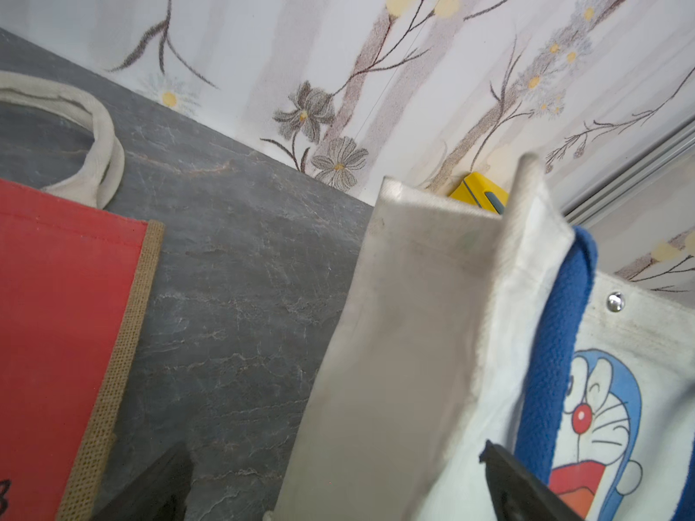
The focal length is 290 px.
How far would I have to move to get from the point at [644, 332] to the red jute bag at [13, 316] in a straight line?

13.9 in

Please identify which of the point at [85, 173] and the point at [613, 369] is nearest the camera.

the point at [613, 369]

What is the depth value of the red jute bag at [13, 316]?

6.2 in

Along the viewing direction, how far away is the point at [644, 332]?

6.7 in

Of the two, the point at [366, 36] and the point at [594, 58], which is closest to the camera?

the point at [366, 36]

